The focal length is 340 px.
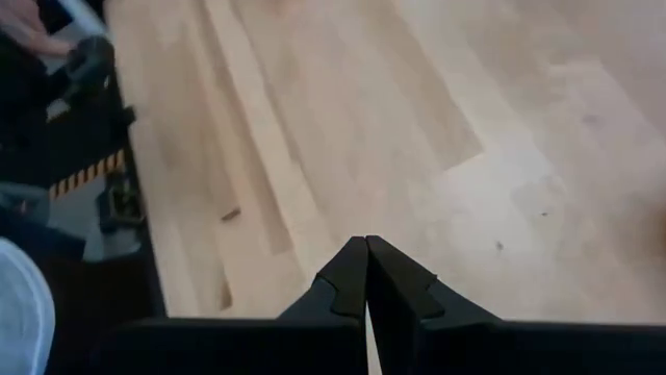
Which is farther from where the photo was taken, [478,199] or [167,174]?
[167,174]

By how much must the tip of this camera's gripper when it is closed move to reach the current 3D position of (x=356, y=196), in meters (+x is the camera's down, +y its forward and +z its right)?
(-0.011, 0.272, 0.014)

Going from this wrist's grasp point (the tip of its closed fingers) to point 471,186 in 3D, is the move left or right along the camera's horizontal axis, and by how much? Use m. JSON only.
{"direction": "right", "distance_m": 0.131}

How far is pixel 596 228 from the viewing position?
30.6 centimetres

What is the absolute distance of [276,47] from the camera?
0.464 metres

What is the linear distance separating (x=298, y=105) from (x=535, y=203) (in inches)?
11.44

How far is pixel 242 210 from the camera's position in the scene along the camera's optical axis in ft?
1.376

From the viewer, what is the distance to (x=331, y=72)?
1.404 ft

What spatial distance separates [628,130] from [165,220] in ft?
1.744

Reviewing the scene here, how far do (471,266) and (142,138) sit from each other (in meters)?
0.479

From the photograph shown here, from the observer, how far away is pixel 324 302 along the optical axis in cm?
6.3

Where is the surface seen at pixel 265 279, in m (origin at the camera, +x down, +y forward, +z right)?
(0.104, 0.390, -0.080)

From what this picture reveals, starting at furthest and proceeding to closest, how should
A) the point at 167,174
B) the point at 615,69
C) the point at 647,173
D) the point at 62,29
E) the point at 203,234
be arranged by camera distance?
the point at 62,29, the point at 167,174, the point at 203,234, the point at 615,69, the point at 647,173

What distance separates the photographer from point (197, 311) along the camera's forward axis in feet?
1.331

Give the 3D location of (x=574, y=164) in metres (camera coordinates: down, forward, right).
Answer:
(-0.025, 0.323, 0.232)

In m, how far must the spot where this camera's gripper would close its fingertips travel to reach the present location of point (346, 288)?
0.041

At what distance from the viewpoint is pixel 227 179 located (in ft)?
1.433

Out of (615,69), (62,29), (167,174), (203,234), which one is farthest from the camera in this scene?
(62,29)

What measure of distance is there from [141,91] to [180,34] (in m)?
0.108

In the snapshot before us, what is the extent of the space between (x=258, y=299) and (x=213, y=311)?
0.061 m

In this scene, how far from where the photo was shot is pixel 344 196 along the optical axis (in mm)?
385

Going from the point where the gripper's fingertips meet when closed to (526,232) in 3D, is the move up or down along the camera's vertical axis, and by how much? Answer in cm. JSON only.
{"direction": "down", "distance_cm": 2.3}

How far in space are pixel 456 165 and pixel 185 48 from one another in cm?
43.6

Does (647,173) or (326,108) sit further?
(326,108)

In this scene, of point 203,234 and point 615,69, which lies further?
point 203,234

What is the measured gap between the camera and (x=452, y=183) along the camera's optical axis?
1.159ft

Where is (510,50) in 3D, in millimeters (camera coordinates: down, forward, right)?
(-153, 367, 193)
